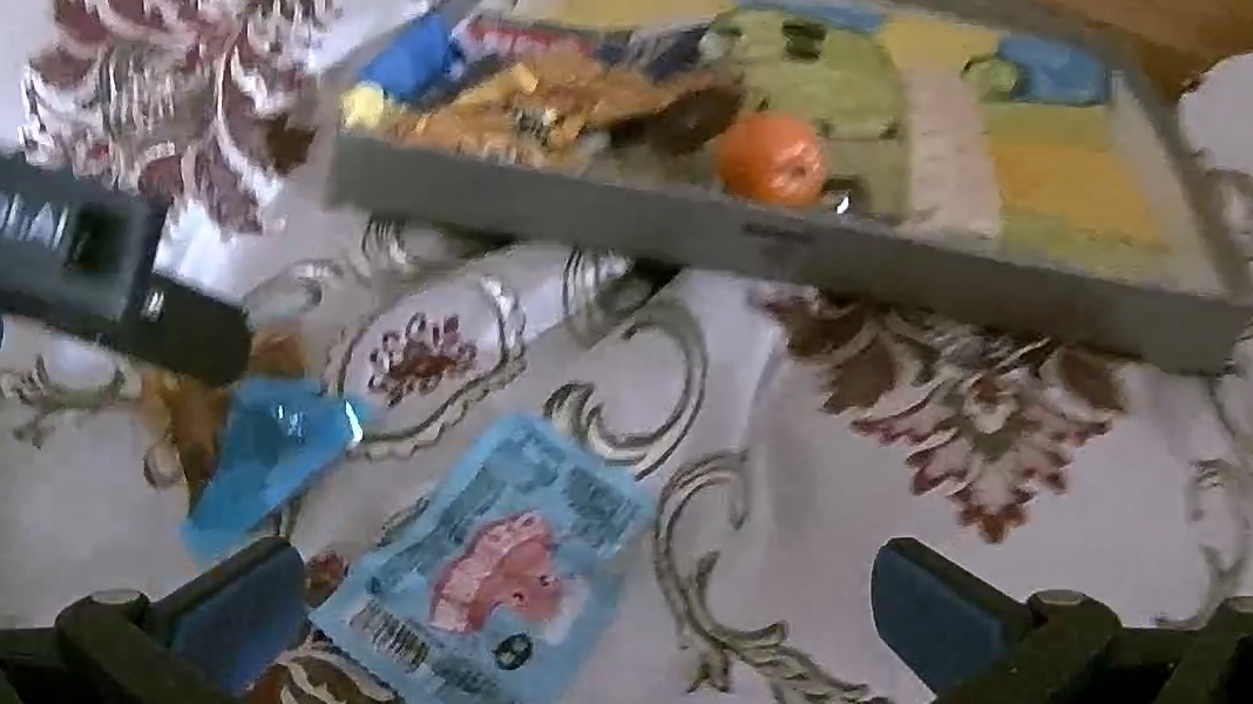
> Confirm or deny: the blue packet at (476, 614) is wider than 4 cm.
yes
> What is the depth value of the floral cloth at (666, 392)? Roughly is fine.
27 cm
> Camera-to-blue packet at (476, 614) range? Roughly is fine.
23 cm
> Let me check the distance from the blue packet at (476, 614) to the floral cloth at (666, 392). Roughly is fine.
9 cm
